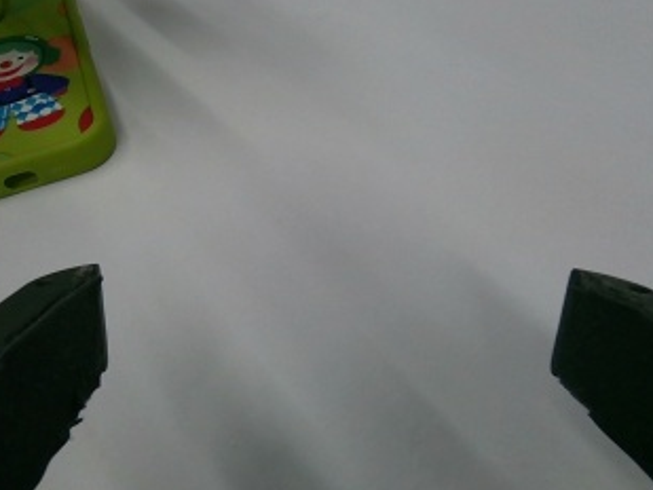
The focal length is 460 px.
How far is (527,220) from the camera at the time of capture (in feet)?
0.543

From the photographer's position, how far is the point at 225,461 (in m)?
0.118

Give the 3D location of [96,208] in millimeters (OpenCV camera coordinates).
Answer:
(-86, -14, 164)

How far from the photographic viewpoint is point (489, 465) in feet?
0.394

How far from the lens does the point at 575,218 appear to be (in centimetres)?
16.6

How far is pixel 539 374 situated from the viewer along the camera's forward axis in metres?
0.134

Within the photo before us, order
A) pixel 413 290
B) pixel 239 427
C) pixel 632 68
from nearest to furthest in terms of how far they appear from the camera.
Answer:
pixel 239 427
pixel 413 290
pixel 632 68

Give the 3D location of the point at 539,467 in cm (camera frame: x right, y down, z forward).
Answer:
(5.3, 5.6, 12.0)

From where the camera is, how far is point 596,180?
0.177 meters

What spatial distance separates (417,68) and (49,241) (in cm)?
17.1

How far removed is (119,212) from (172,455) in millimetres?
89

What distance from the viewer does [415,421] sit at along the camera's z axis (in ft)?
0.412

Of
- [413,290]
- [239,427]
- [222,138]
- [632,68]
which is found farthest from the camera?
[632,68]

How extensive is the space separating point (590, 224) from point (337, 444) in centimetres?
11.4

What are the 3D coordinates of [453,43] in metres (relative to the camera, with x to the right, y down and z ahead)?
(0.060, -0.097, 0.226)

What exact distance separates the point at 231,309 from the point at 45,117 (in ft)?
0.377

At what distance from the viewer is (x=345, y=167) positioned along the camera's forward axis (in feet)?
0.584

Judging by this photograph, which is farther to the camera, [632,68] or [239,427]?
[632,68]

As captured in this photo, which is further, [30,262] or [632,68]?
[632,68]

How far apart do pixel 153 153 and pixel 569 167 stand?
0.528ft

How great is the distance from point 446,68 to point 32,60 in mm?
189

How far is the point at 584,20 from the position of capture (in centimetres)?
23.8

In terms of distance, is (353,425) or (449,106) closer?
(353,425)
